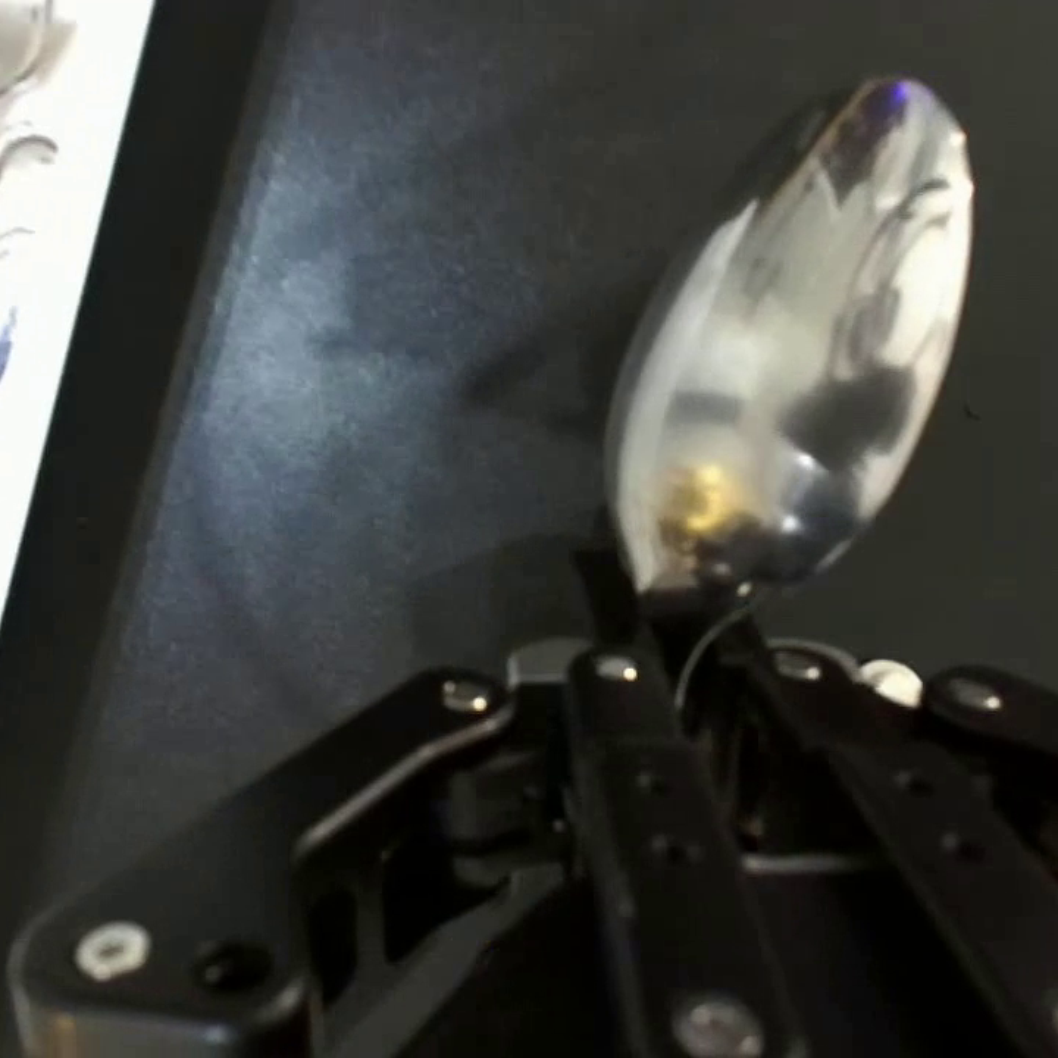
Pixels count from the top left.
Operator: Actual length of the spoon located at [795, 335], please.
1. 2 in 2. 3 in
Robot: 2. 3 in
